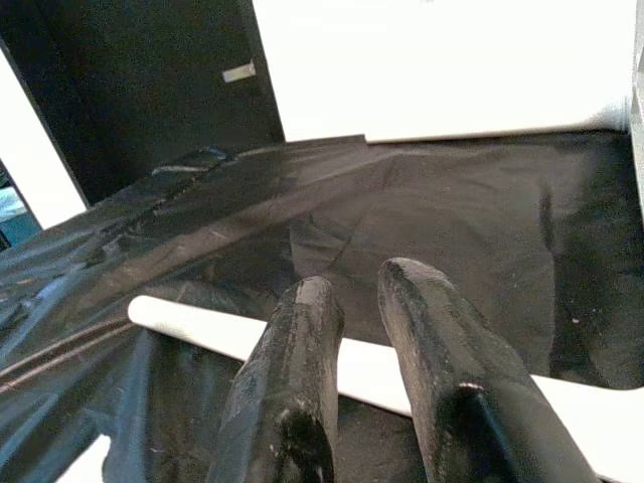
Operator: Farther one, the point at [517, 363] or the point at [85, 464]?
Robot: the point at [85, 464]
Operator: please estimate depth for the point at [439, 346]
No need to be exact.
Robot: 0.06 m
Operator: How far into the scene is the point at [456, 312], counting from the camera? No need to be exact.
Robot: 0.07 m
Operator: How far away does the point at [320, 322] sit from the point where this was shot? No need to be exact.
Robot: 0.07 m
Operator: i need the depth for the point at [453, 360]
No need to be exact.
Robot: 0.06 m
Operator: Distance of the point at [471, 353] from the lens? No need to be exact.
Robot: 0.06 m
